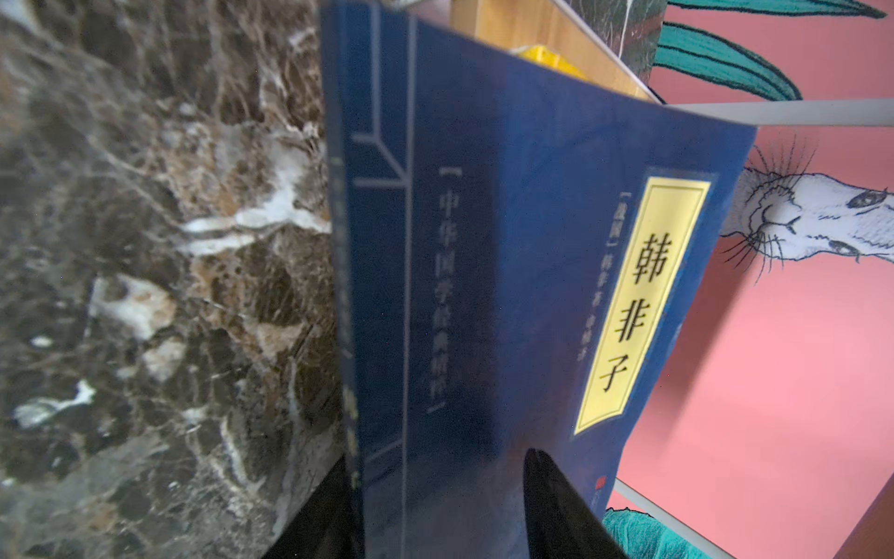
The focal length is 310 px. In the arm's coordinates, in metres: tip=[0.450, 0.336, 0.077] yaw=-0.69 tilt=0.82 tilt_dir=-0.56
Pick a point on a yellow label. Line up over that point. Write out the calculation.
Yellow label: pixel (675, 196)
Going straight down, the gripper lands at: (338, 382)
Gap right in the picture ≈ 0.081 m
Gap up in the picture ≈ 0.070 m
Picture right, in the arm's axes = (cos(yaw), sin(yaw)) = (cos(-0.69), sin(-0.69)) = (0.771, -0.637)
Picture up, in the arm's axes = (-sin(yaw), cos(yaw)) = (0.637, 0.771)
Move = gap right × picture right + gap up × picture up = 0.081 × (0.771, -0.637) + 0.070 × (0.637, 0.771) = (0.107, 0.002) m
New position = tip + move = (0.450, 0.336) + (0.107, 0.002) = (0.557, 0.338) m
Length of the move = √(0.107² + 0.002²) = 0.107 m
Lined up before the move (within 0.02 m)? 0.107 ≥ 0.02, so no
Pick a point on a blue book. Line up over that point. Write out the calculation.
Blue book: pixel (529, 196)
Going straight down, the gripper lands at: (338, 382)
Gap right in the picture ≈ 0.016 m
Gap up in the picture ≈ 0.074 m
Picture right, in the arm's axes = (cos(yaw), sin(yaw)) = (cos(-0.69), sin(-0.69)) = (0.771, -0.637)
Picture up, in the arm's axes = (-sin(yaw), cos(yaw)) = (0.637, 0.771)
Move = gap right × picture right + gap up × picture up = 0.016 × (0.771, -0.637) + 0.074 × (0.637, 0.771) = (0.059, 0.047) m
New position = tip + move = (0.450, 0.336) + (0.059, 0.047) = (0.509, 0.383) m
Length of the move = √(0.059² + 0.047²) = 0.075 m
Lined up before the move (within 0.02 m)? 0.075 ≥ 0.02, so no
